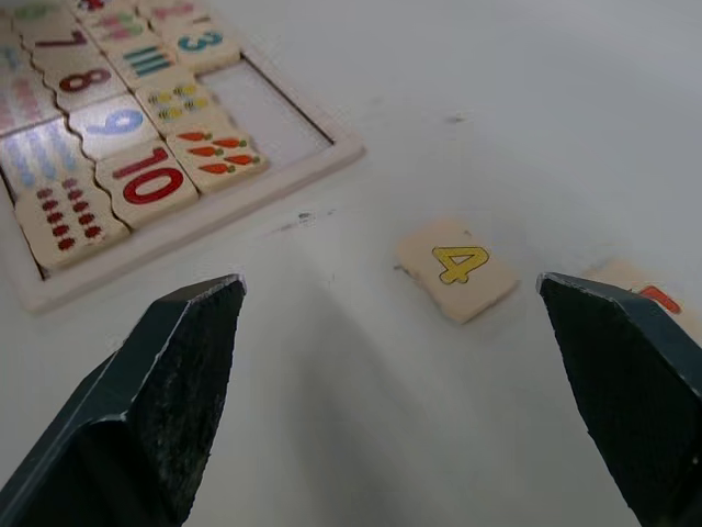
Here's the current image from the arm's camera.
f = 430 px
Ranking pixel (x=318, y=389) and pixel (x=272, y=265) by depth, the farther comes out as pixel (x=272, y=265).
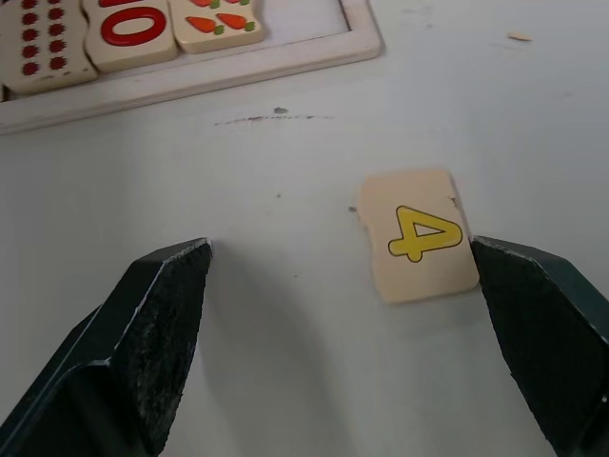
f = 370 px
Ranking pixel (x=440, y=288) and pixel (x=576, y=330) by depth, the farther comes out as pixel (x=440, y=288).
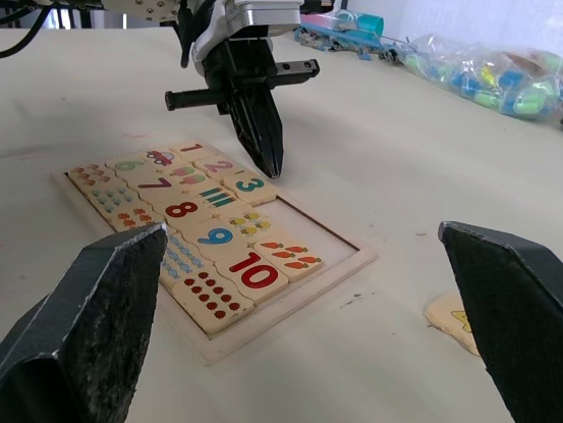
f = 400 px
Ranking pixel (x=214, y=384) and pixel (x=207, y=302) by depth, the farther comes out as pixel (x=207, y=302).
